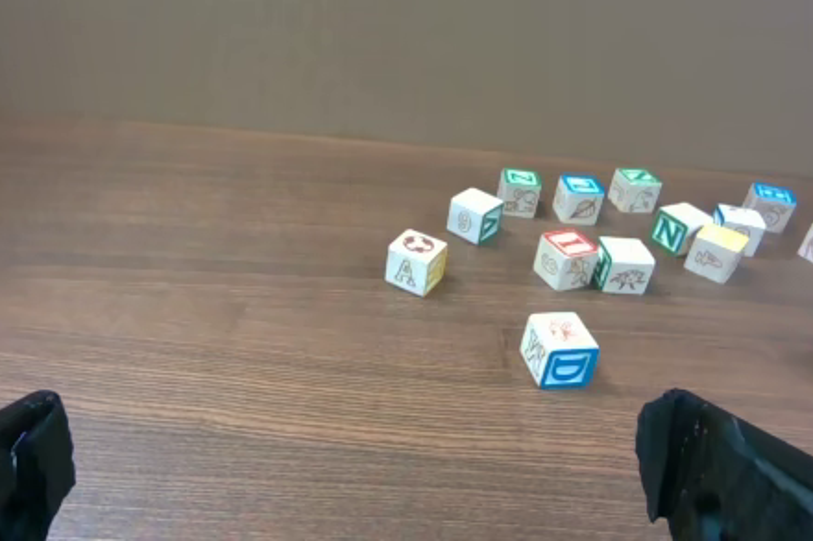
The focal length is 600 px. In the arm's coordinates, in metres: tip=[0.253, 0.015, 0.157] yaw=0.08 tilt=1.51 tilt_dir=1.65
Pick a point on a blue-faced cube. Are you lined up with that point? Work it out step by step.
Blue-faced cube: pixel (579, 196)
Going straight down, the gripper lands: below the picture
Gap right in the picture ≈ 0.184 m
Gap up in the picture ≈ 0.368 m
Picture right, in the arm's axes = (cos(yaw), sin(yaw)) = (cos(0.08), sin(0.08)) = (0.997, 0.080)
Picture up, in the arm's axes = (-sin(yaw), cos(yaw)) = (-0.080, 0.997)
Move = gap right · picture right + gap up · picture up = 0.184 · (0.997, 0.080) + 0.368 · (-0.080, 0.997) = (0.154, 0.382) m
Target = tip + move = (0.253, 0.015) + (0.154, 0.382) = (0.407, 0.397) m
Length of the move = √(0.154² + 0.382²) = 0.412 m
Lined up (within 0.02 m)? 0.412 ≥ 0.02, so no
